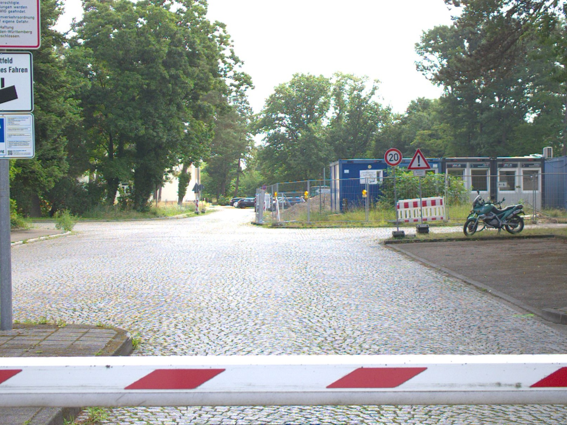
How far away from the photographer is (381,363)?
11.6m

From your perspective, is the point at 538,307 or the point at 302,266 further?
the point at 302,266

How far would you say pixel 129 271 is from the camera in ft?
76.5

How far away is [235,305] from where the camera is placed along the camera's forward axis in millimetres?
17033

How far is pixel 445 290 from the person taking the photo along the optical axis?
20.6 m

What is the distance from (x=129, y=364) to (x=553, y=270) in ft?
52.3

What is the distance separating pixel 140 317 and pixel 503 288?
8310 mm

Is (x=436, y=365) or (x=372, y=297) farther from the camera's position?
(x=372, y=297)

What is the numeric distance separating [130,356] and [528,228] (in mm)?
34573

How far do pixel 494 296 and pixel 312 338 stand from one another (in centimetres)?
737

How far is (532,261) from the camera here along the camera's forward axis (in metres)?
27.4

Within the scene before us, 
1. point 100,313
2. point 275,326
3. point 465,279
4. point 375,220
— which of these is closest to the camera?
point 275,326

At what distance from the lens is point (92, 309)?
51.9 ft

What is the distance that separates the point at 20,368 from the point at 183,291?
9.68 metres

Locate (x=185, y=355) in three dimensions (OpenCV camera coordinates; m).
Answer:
(-0.94, 1.36, 11.63)

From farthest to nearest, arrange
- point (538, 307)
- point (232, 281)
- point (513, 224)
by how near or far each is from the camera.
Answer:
point (513, 224) > point (232, 281) > point (538, 307)

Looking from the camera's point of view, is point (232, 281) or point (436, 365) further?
point (232, 281)

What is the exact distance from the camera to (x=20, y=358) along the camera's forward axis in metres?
9.95

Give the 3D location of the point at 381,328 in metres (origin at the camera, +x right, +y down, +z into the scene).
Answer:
(1.19, 1.39, 14.68)

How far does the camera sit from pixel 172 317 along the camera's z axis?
15172mm

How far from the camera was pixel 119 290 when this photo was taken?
19.0 meters

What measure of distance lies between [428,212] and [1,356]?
135 ft

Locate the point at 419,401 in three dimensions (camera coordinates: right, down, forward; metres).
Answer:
(0.33, 0.45, 2.93)
